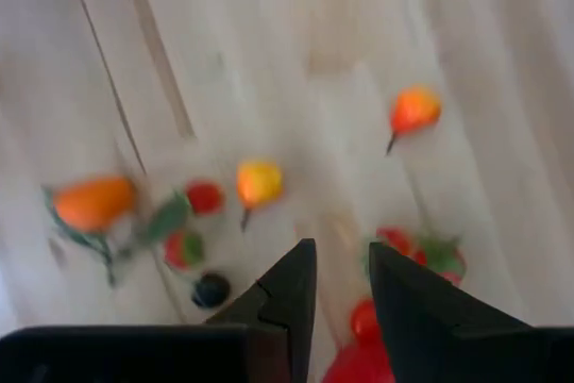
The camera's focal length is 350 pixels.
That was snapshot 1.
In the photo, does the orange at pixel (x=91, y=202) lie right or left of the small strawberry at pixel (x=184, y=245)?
left
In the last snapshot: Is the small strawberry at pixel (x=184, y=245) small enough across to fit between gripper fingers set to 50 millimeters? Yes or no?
yes
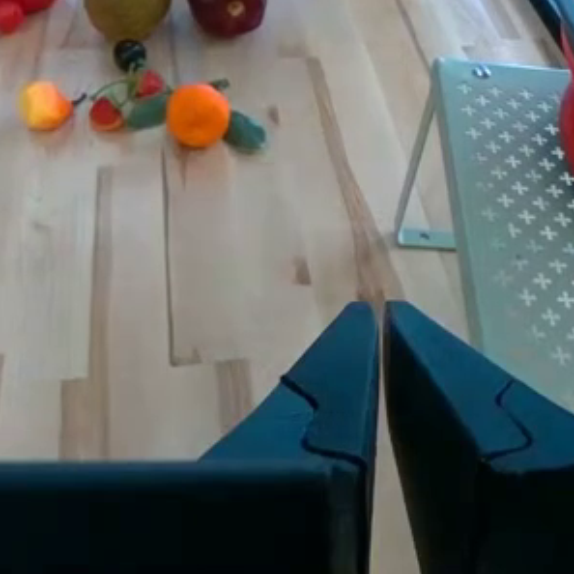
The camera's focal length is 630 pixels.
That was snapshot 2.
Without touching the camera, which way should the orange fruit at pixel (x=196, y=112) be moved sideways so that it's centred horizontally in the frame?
right
